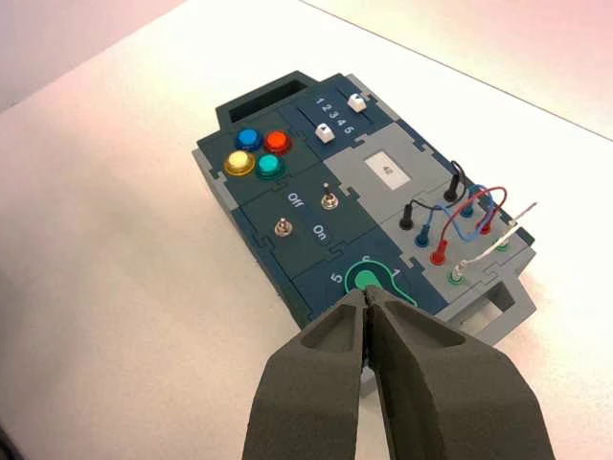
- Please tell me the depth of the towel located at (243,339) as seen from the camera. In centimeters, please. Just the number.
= not in this picture
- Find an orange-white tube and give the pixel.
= no orange-white tube visible
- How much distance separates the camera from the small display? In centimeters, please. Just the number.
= 42.2
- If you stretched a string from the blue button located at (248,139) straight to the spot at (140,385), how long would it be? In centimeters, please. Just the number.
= 27.8
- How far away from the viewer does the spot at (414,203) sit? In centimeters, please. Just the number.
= 39.9
